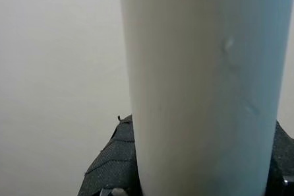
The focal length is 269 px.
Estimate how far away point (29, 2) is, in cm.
39.5
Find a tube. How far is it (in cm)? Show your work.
Location: (207, 86)
Endpoints: (130, 86), (280, 86)
Apparent size = 280 − 130 = 150 px
Actual size ≈ 3.3 cm
Depth = focal length × actual size / apparent size = 269 × 3.3 / 150 = 5.9 cm
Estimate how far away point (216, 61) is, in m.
0.054
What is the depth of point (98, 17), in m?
0.393
